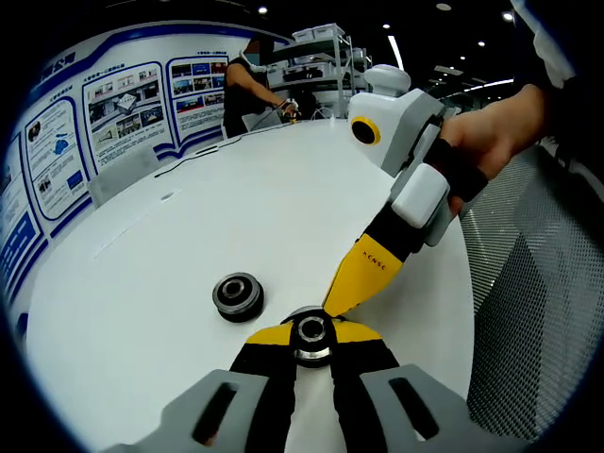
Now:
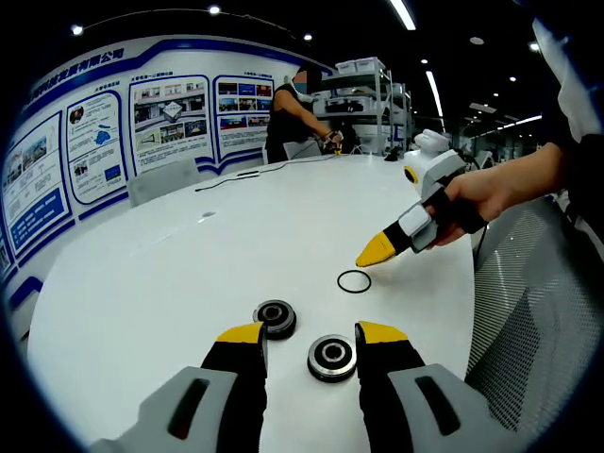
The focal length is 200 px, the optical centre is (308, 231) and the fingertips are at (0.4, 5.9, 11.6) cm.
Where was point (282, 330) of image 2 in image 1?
[247, 309]
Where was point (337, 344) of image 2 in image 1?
[316, 317]
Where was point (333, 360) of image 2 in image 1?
[313, 340]
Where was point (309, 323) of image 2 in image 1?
[279, 294]
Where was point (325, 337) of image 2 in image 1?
[298, 310]
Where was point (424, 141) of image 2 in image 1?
[378, 73]
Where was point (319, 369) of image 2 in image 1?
[298, 353]
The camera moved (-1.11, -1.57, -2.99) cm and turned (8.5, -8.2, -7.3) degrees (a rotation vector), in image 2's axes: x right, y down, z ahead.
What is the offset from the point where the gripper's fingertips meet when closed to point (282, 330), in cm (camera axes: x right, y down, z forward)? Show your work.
Same point in image 1: (247, 309)
Lens distortion: too large to triangulate
Estimated depth ≈ 16.9 cm
Right of the camera ≈ -2.4 cm
Down from the camera ≈ 9.3 cm
Offset = (right, down, depth) - fingertips = (-2.4, 9.3, 16.9) - (0.4, 5.9, 11.6) = (-2.8, 3.4, 5.3) cm
Would closing now pinch that exact spot? no
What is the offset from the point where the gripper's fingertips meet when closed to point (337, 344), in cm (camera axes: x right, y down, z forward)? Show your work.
Same point in image 1: (316, 317)
Lens distortion: too large to triangulate
Estimated depth ≈ 14.8 cm
Right of the camera ≈ 2.5 cm
Down from the camera ≈ 9.5 cm
Offset = (right, down, depth) - fingertips = (2.5, 9.5, 14.8) - (0.4, 5.9, 11.6) = (2.1, 3.6, 3.2) cm
Would closing now pinch that exact spot? no
